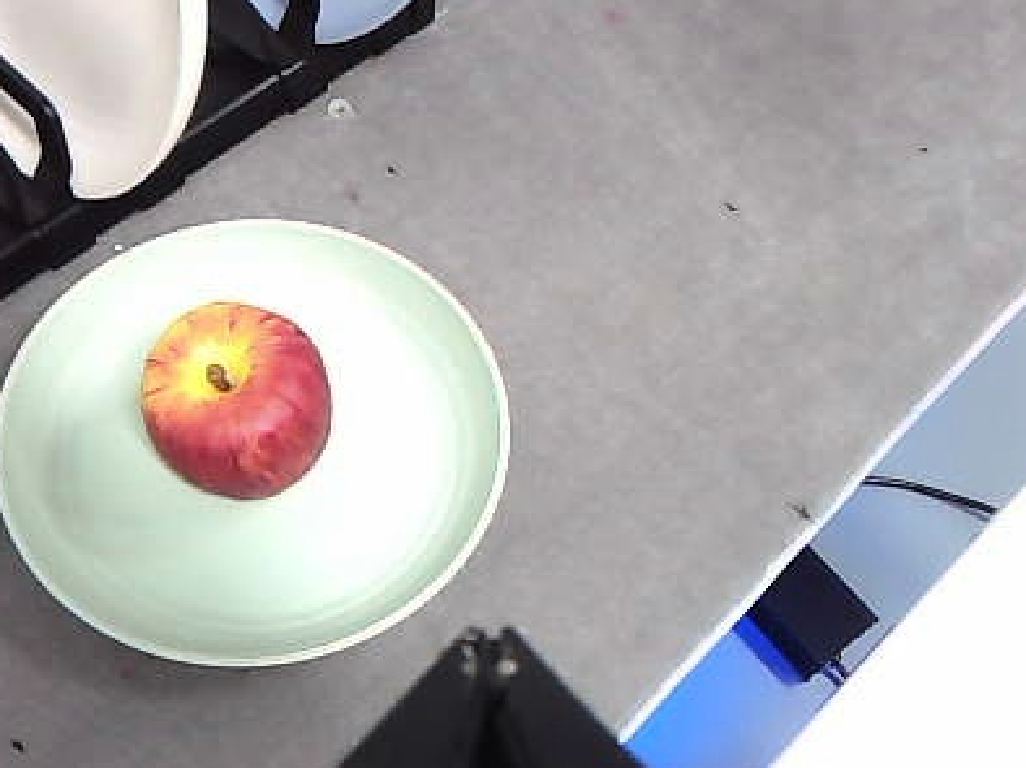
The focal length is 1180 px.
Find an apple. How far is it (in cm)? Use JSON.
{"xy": [235, 397], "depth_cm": 42.9}
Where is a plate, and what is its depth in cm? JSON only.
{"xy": [194, 574], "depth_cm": 45.9}
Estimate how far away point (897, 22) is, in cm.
64.0
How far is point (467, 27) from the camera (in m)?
0.611
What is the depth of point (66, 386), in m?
0.482
